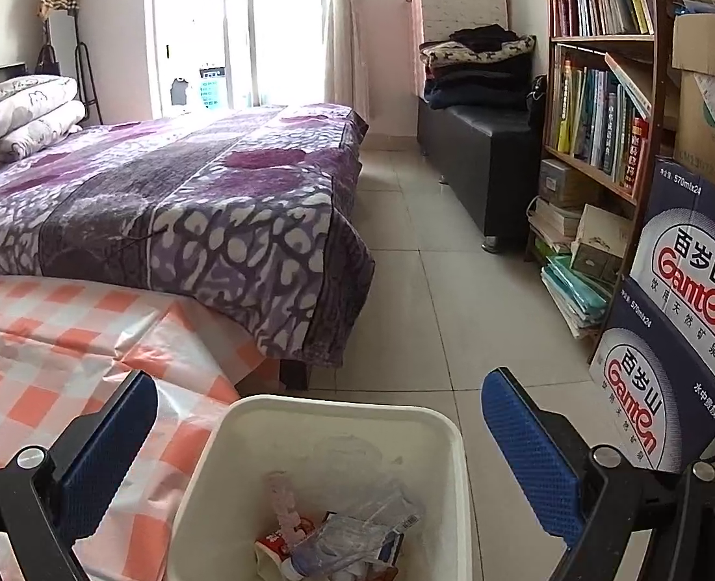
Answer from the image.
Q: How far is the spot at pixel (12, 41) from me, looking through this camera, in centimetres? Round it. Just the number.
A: 142
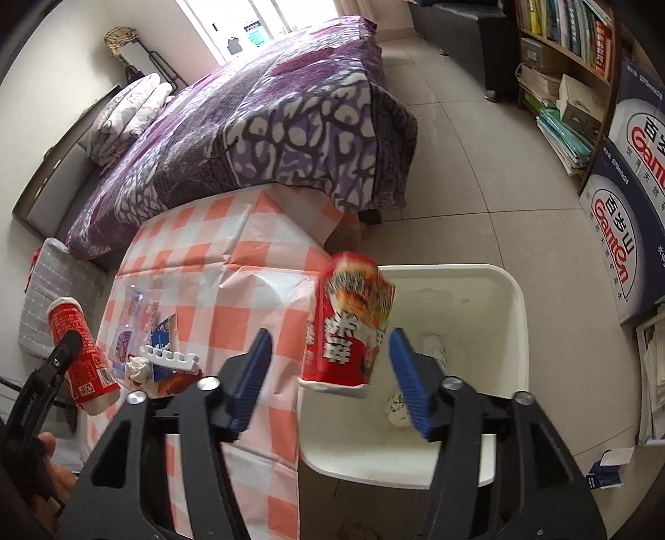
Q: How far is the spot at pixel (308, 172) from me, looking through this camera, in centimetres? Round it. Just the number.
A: 42
